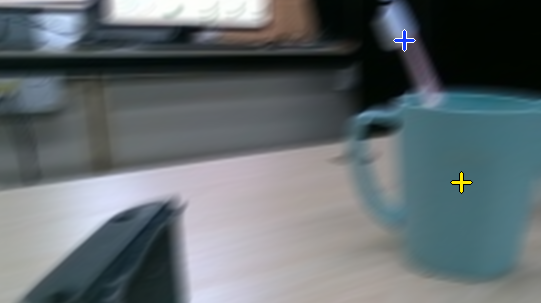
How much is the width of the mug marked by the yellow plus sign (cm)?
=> Looks like 10.8 centimetres.
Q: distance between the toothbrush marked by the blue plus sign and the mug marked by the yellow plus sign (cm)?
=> 11.7 centimetres
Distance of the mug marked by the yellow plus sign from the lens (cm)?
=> The mug marked by the yellow plus sign sits about 26.8 centimetres away.
